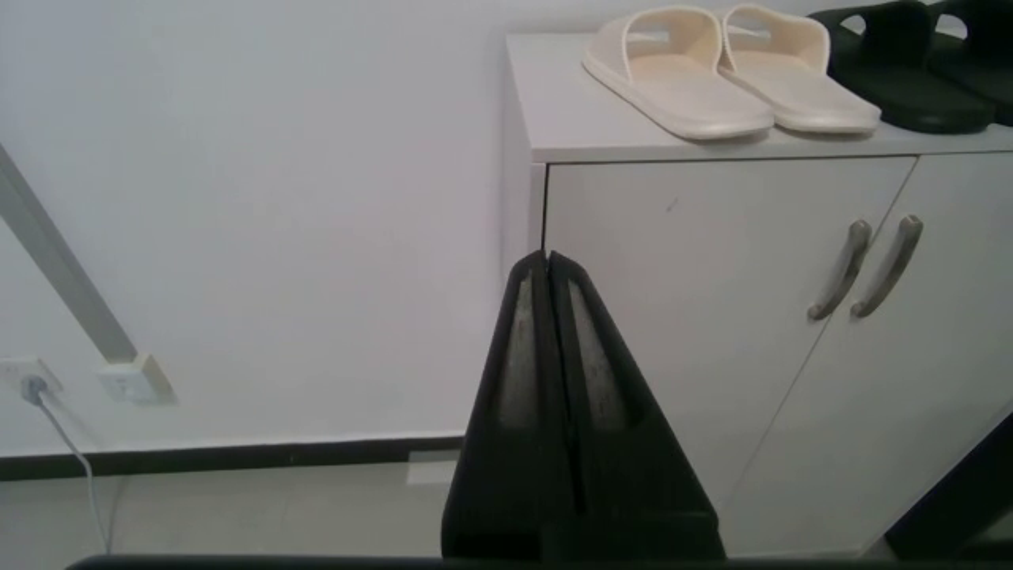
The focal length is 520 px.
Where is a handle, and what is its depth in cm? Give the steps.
Location: (863, 307)
Opposite edges: (862, 316), (918, 219)
Apparent size = √((918 - 862)² + (316 - 219)²) = 112 px
True size ≈ 7.5 cm
Distance from the camera = focal length × true size / apparent size = 520 × 7.5 / 112 = 34.8 cm
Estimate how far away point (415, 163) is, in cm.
51.3
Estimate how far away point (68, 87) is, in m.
0.451
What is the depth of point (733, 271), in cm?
32.4
